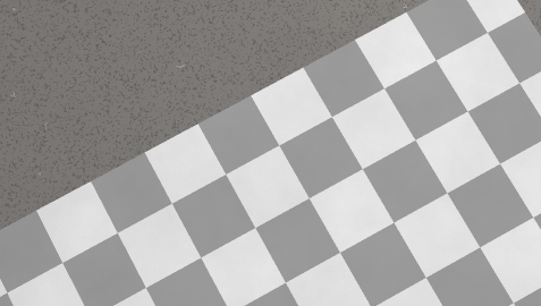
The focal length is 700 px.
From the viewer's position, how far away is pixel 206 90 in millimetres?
468

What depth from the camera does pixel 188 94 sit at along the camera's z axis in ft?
1.53

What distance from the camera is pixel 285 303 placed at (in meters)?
0.44

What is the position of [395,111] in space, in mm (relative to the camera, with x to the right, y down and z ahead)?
(82, -27, 469)

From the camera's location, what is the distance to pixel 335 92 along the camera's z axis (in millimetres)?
470

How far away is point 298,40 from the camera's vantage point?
0.48 m

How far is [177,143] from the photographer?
46.0 cm

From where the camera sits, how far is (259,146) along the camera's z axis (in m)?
0.46

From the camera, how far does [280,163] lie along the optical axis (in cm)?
46.0

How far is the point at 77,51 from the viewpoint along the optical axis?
1.542 feet
